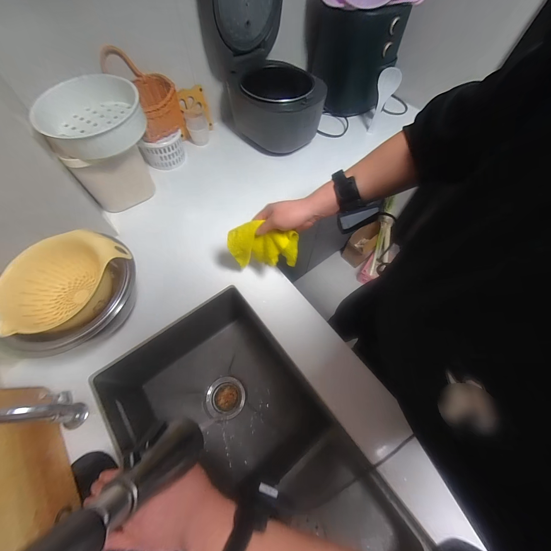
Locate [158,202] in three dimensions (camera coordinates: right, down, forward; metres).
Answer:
(-0.361, -0.224, 0.738)

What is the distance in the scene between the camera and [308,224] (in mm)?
461

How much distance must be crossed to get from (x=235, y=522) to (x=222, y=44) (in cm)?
105.8

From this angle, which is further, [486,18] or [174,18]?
[486,18]

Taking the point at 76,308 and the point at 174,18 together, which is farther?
the point at 174,18

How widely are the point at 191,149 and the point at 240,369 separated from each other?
2.416 feet

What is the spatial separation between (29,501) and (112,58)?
95.7 cm

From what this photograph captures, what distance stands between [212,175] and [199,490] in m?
0.805

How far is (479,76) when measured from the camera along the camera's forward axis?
968 mm

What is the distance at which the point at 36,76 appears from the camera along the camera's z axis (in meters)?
0.723

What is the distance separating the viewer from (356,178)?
40.2cm

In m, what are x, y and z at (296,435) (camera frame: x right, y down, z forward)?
(0.058, 0.433, 0.648)

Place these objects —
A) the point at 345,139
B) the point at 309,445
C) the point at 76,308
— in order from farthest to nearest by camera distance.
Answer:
the point at 345,139 > the point at 309,445 > the point at 76,308

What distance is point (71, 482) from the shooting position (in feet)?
1.272

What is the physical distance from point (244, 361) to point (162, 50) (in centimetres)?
102.4

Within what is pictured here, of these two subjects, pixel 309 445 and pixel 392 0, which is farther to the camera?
pixel 392 0

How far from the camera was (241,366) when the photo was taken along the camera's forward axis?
0.726 metres

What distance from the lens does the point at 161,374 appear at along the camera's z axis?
681 mm

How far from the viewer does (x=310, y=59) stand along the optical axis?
92.6cm

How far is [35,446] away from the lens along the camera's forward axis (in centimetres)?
38.6

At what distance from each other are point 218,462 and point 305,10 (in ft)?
4.617

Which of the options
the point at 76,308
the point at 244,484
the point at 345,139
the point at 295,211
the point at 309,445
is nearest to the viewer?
the point at 295,211

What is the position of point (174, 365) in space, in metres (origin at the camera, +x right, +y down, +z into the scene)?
(-0.294, 0.262, 0.696)
